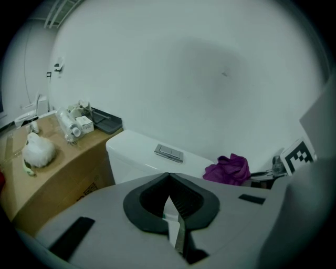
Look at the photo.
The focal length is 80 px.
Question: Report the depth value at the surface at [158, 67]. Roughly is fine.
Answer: 27 cm.

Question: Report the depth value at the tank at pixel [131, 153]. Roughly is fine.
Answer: 20 cm.

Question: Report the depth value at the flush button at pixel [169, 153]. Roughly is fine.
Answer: 23 cm.

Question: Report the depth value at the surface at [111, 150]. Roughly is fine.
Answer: 19 cm.

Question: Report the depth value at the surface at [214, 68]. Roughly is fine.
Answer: 24 cm.

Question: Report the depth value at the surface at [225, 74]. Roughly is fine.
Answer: 23 cm.

